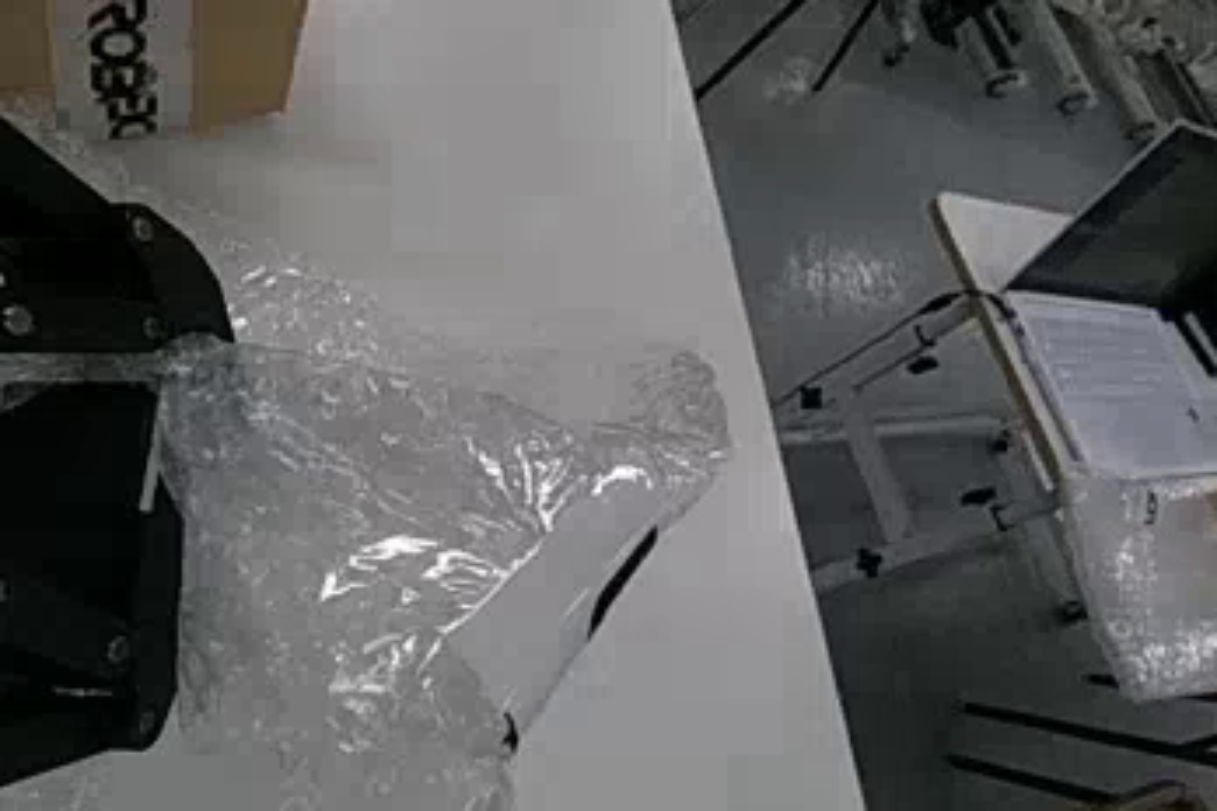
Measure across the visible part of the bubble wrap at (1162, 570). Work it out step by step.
Real size ≈ 21.1 cm
Opposite edges: (1136, 485), (1199, 692)
Apparent size = √((1199 - 1136)² + (692 - 485)²) = 216 px
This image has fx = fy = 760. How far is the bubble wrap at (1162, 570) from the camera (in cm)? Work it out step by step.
Depth = focal length × real size / apparent size = 760 × 21.1 / 216 = 74.2 cm
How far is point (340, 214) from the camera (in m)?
0.399
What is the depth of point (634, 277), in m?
0.475
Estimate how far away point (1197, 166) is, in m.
0.789
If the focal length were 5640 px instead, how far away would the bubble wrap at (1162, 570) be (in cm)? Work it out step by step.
Depth = focal length × real size / apparent size = 5640 × 21.1 / 216 = 550.9 cm
